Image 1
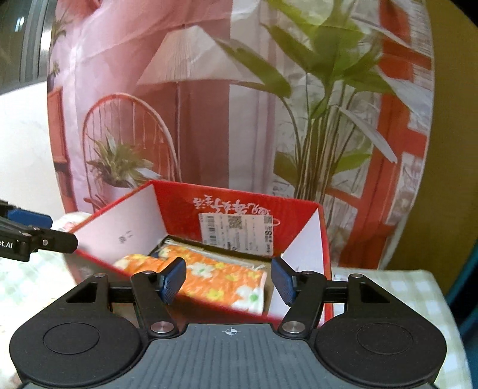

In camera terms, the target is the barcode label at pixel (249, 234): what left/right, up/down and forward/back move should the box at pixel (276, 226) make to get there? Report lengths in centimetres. 4 to the left, then 2 down, then 2 forward
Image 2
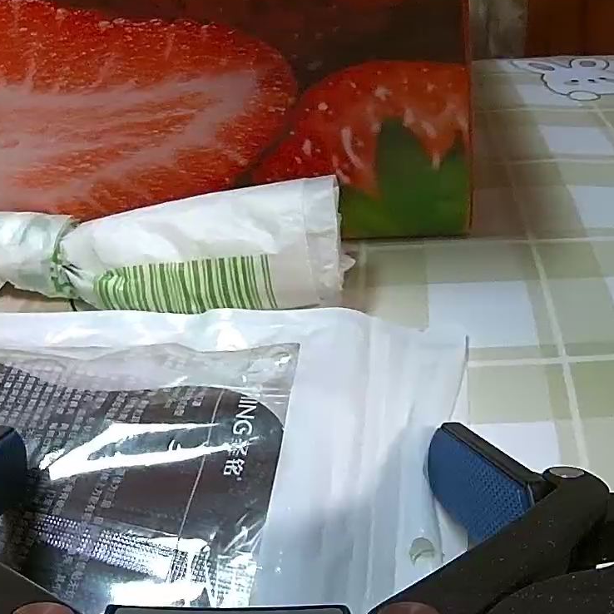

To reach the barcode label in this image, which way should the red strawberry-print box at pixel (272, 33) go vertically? down
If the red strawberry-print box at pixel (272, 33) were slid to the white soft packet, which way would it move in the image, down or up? down
